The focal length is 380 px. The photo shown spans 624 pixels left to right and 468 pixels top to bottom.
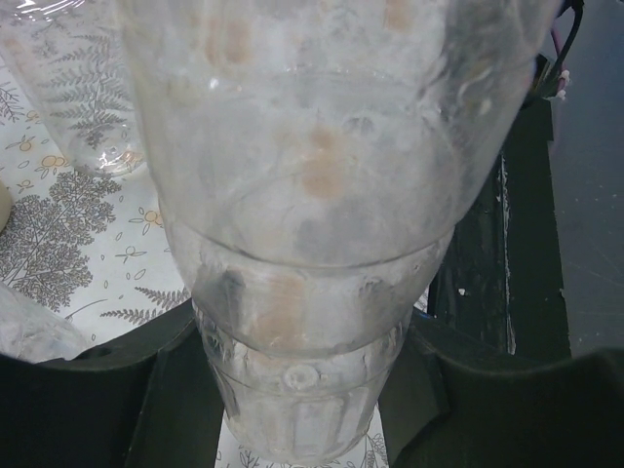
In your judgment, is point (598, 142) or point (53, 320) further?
point (598, 142)

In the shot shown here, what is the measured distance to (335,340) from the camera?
0.245 ft

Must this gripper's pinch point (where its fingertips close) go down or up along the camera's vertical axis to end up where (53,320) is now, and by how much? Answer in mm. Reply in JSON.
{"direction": "down", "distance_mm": 37}

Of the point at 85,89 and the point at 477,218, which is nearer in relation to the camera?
the point at 85,89

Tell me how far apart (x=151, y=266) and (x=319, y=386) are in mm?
229

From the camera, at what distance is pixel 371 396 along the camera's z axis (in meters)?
0.098

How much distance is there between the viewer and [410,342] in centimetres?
8.6

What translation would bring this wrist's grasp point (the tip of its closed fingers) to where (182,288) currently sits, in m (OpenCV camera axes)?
(-0.088, 0.019, 0.130)

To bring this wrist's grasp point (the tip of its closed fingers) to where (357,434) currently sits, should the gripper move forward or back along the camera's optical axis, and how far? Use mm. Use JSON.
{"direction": "back", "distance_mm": 35}

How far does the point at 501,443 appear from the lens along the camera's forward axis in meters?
0.053

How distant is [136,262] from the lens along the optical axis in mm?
282

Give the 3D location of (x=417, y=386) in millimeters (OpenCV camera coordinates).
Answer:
(24, 31, 80)

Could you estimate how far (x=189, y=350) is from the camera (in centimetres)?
9.2

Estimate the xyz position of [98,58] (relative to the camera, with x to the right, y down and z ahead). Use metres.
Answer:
(-0.123, -0.108, 0.226)

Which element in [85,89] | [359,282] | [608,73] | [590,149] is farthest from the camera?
[608,73]

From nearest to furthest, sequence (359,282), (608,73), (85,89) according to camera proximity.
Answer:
(359,282), (85,89), (608,73)

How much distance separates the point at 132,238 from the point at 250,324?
0.813 ft

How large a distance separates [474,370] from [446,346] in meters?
0.021

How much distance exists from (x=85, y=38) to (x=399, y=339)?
0.229 metres

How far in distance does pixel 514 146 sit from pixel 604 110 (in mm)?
164

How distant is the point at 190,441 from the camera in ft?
0.304

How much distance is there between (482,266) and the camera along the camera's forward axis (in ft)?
1.103

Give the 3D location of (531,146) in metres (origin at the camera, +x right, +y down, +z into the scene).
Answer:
(0.246, -0.098, 0.409)

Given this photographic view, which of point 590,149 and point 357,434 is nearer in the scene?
point 357,434

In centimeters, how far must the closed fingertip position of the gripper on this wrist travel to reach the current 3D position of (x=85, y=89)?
19.6

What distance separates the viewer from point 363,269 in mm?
61

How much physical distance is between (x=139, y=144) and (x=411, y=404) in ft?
1.024
